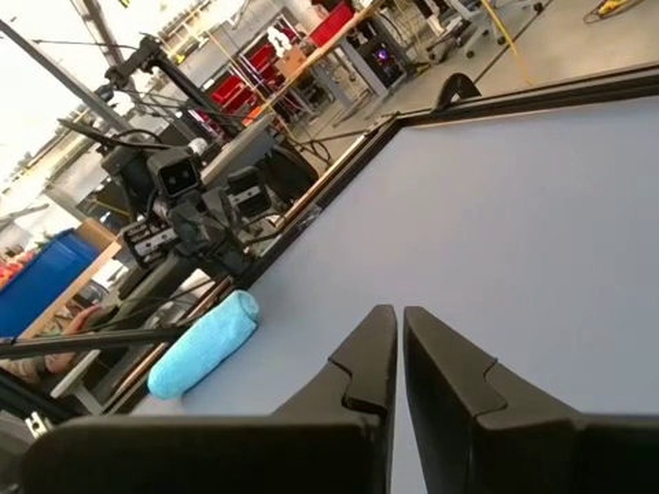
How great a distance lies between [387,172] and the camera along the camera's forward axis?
0.727m

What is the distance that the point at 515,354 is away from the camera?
0.905 feet

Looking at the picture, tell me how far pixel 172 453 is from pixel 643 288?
0.286m

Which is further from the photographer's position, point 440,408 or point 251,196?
point 251,196

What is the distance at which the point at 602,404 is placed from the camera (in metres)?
0.216

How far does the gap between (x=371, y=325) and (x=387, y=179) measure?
0.631m

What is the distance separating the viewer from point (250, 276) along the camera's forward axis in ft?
2.544

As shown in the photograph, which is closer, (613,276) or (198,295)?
(613,276)

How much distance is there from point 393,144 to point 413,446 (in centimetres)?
63.0

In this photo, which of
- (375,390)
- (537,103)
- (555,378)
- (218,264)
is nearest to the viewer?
(375,390)

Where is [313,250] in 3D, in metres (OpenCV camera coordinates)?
(-0.024, 0.005, 0.698)

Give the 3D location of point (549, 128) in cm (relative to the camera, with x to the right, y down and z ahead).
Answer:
(23.2, -12.5, 45.5)

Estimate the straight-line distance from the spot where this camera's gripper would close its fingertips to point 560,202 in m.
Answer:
0.305

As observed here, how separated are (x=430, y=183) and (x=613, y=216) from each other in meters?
0.283

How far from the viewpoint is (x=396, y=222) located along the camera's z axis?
55.6cm

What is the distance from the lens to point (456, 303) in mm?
353

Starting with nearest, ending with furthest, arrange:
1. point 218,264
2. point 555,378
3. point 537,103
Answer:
1. point 555,378
2. point 537,103
3. point 218,264

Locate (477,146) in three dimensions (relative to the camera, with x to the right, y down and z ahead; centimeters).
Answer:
(18.7, -12.8, 55.2)

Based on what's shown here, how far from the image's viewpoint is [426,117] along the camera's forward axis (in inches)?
29.31

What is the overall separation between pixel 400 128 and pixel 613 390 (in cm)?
69.9

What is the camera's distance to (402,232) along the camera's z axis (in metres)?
0.520

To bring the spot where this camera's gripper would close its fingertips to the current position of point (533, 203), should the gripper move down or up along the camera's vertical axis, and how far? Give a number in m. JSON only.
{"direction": "up", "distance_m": 0.057}

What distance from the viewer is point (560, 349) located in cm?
25.5

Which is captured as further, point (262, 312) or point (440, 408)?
point (262, 312)

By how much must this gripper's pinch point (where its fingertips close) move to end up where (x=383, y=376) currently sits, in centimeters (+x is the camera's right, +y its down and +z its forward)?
(-0.8, 0.1, -4.0)

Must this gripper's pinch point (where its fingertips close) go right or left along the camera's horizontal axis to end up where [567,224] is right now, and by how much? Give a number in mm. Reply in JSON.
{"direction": "right", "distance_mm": 165}

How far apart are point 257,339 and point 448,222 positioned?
295 millimetres
